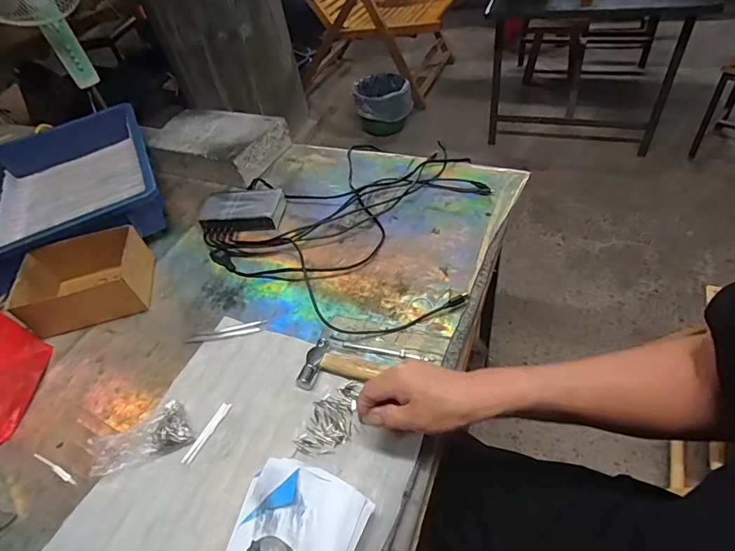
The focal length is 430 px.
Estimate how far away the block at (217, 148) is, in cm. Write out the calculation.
Endpoints: (142, 128), (291, 144)
Actual size ≈ 28.2 cm
Size in the image = √((291 - 142)² + (144 - 128)²) = 150 px
Depth = focal length · actual size / size in the image = 430 · 28.2 / 150 = 80.8 cm
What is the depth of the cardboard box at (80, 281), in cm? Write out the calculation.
Endpoints: (6, 303), (155, 262)
Actual size ≈ 21.8 cm
Size in the image = √((155 - 6)² + (303 - 262)²) = 155 px
Depth = focal length · actual size / size in the image = 430 · 21.8 / 155 = 60.5 cm
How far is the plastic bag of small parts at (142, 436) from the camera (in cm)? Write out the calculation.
Endpoints: (90, 472), (192, 427)
Actual size ≈ 12.0 cm
Size in the image = √((192 - 90)² + (472 - 427)²) = 111 px
Depth = focal length · actual size / size in the image = 430 · 12.0 / 111 = 46.5 cm
